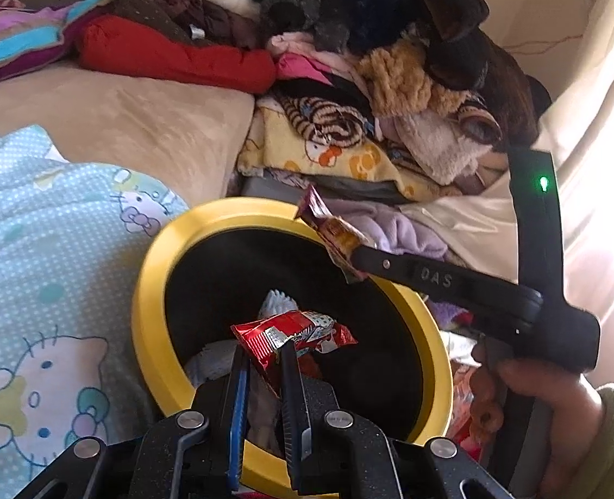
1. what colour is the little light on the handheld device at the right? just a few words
bright green
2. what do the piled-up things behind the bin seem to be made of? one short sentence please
they seem to be made of soft fabric, some of it fluffy.
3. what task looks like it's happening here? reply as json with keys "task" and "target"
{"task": "putting wrappers into or taking them out of a bin", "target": "crinkly wrapper"}
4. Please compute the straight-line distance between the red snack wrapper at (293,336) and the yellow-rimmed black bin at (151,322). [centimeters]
8 centimetres
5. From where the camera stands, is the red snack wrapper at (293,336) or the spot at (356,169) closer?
The red snack wrapper at (293,336)
